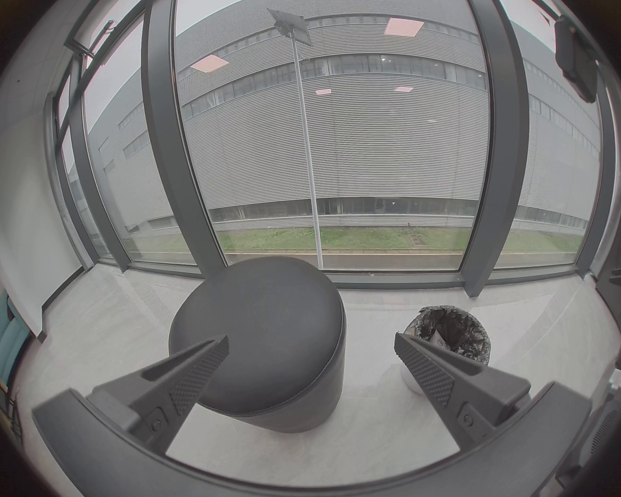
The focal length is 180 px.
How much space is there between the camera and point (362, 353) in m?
0.59

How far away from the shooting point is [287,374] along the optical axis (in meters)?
0.18

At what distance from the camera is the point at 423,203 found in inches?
26.46

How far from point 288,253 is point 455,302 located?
0.90 metres

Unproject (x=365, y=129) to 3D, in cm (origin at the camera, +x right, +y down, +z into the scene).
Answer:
(20.9, -44.9, 56.7)

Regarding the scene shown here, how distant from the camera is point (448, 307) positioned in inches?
17.02

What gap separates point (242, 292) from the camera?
291 millimetres

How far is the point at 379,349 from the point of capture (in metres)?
0.59

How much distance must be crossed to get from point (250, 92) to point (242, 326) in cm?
82.5

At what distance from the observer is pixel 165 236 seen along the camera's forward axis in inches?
42.92

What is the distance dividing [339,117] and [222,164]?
56.4 cm

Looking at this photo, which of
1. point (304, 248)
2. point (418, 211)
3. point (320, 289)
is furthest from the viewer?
point (304, 248)

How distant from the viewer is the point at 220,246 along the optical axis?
3.277 feet

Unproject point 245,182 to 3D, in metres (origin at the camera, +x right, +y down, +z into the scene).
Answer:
(-0.303, -0.312, 0.764)

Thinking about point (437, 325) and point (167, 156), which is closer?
point (437, 325)

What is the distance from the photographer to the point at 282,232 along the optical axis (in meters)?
0.88

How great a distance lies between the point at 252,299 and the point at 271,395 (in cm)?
14.9

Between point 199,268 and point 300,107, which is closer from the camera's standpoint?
point 300,107

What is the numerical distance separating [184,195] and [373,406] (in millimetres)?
1175

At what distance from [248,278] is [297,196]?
1.743 ft

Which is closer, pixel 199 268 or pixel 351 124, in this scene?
pixel 351 124

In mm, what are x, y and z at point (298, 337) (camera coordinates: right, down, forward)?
(-16, 116, 211)

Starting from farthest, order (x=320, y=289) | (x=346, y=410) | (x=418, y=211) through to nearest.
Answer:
1. (x=418, y=211)
2. (x=346, y=410)
3. (x=320, y=289)
